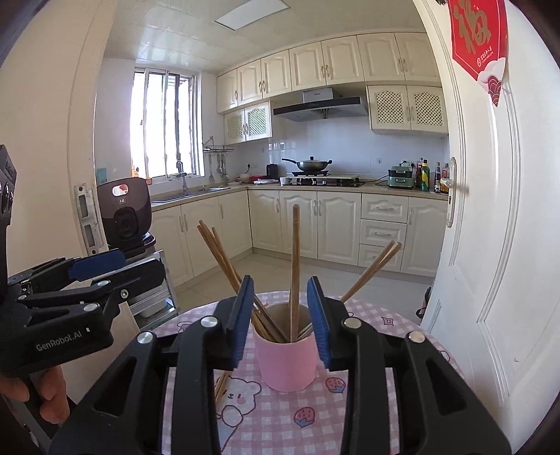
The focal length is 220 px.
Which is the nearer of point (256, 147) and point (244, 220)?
point (244, 220)

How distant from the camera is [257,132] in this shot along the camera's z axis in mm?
2335

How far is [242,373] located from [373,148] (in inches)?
87.70

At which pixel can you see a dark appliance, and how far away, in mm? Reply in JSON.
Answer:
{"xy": [124, 217], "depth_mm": 702}

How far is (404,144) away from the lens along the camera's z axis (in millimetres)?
1763

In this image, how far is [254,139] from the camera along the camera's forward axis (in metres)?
2.393

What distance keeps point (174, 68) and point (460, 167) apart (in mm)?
2798

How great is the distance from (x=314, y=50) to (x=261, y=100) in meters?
0.834

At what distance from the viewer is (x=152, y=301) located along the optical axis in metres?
0.849

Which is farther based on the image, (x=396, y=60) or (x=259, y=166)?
(x=259, y=166)

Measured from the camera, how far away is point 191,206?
66.99 inches

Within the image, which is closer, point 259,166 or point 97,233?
point 97,233

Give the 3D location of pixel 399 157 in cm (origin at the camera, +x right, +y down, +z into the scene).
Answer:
(119.8, -69.9, 183.4)

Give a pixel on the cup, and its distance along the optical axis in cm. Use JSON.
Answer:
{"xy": [287, 364], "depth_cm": 21.3}

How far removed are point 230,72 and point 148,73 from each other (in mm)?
1036

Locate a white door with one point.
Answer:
(490,245)

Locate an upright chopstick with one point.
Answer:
(295, 266)

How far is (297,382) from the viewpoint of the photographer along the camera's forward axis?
0.742 feet

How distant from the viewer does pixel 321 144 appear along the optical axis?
224.7 cm

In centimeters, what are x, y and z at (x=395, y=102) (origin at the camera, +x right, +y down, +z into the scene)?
(102.6, -111.2, 147.7)

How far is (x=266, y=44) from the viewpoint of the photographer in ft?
5.377
